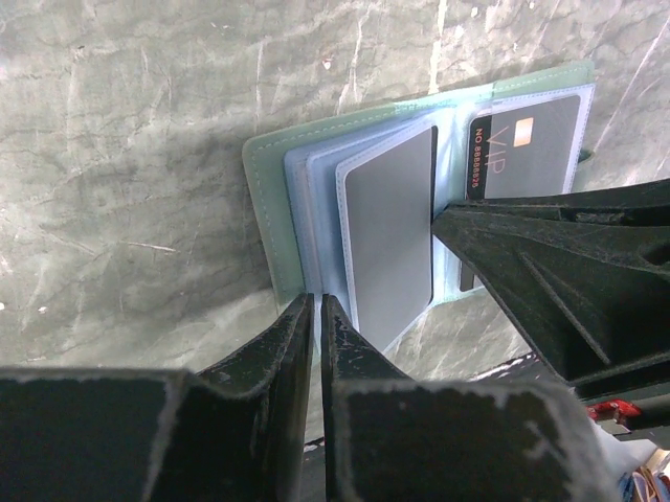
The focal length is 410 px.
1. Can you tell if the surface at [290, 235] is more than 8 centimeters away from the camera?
yep
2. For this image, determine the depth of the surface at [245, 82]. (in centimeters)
about 12.2 centimeters
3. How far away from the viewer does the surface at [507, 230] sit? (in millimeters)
about 143 millimeters
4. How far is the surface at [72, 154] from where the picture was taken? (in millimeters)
about 110 millimeters
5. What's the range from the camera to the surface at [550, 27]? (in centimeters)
about 16.6 centimeters
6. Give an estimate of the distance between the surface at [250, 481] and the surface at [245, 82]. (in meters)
about 0.107 meters
